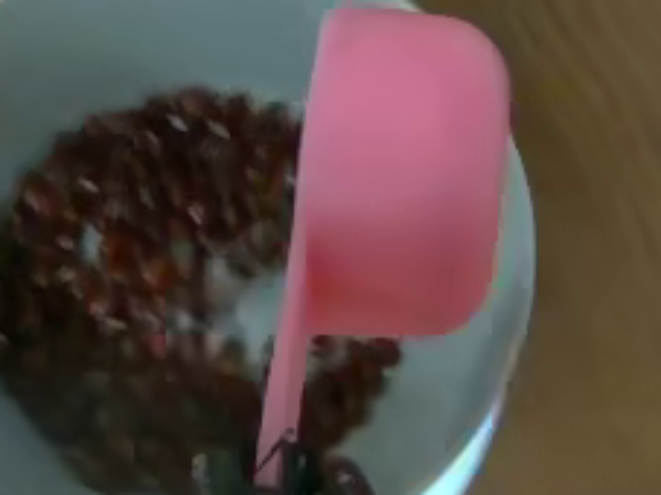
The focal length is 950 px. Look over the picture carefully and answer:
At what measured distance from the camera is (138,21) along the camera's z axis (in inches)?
7.74

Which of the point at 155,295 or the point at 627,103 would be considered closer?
the point at 155,295

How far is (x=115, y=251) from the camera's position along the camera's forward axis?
8.03 inches

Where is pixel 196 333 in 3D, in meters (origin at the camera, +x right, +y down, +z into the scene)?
(-0.029, 0.018, 0.202)

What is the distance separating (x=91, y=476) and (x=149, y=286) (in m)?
0.04

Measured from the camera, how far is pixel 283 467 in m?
0.09

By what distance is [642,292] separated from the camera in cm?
27.0

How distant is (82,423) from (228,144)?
0.223ft

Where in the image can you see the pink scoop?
(400,176)

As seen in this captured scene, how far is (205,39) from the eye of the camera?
0.21 m

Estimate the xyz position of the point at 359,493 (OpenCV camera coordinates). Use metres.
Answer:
(0.002, 0.021, 0.083)

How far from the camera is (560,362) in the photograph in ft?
0.85

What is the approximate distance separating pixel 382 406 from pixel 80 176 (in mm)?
82

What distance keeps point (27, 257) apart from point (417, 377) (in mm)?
85

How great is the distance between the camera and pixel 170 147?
0.695ft

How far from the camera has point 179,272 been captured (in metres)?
0.20
